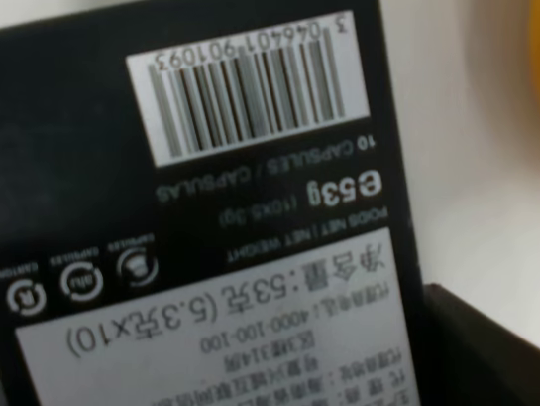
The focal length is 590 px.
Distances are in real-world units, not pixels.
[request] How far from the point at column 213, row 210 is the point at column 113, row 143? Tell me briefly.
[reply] About 1.5 centimeters, straight-line.
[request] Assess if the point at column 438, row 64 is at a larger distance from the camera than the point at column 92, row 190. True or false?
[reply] True
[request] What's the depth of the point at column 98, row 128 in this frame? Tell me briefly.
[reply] I'd estimate 7.3 centimeters.
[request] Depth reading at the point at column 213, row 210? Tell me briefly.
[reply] Depth: 7.7 centimeters.
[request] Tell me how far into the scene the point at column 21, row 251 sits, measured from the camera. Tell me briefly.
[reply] It's 7.4 centimeters away.
